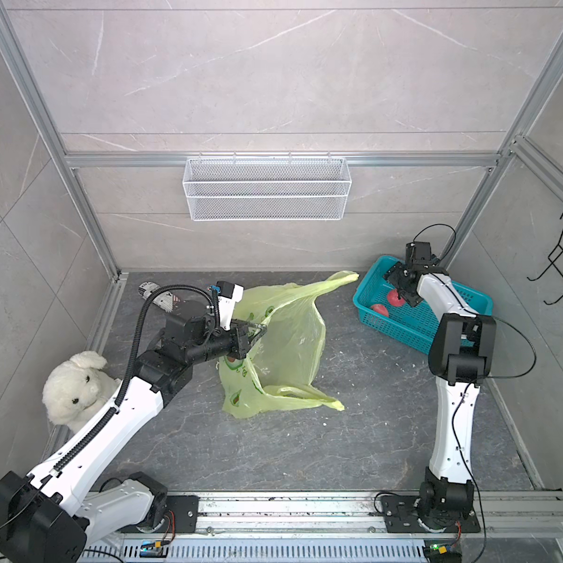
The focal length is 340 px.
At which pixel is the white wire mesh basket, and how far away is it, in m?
(215, 192), 0.901 m
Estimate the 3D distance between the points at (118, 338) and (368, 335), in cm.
77.7
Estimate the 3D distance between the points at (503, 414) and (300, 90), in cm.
101.4
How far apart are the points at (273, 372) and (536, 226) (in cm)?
76.2
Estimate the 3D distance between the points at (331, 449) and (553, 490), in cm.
52.3
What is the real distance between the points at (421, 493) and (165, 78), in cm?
106.7
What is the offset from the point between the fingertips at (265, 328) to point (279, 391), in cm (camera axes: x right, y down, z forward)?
3.1, 13.7, 0.6
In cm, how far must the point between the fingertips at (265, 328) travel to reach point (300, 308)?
16.0
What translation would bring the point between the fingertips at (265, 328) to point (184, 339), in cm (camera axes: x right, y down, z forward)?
-13.5, 0.5, -16.1
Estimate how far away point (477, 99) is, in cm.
83.5
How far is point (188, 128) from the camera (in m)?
0.883
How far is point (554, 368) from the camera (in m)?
0.809
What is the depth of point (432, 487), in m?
0.677
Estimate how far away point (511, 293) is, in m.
0.945
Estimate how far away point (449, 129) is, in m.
0.889
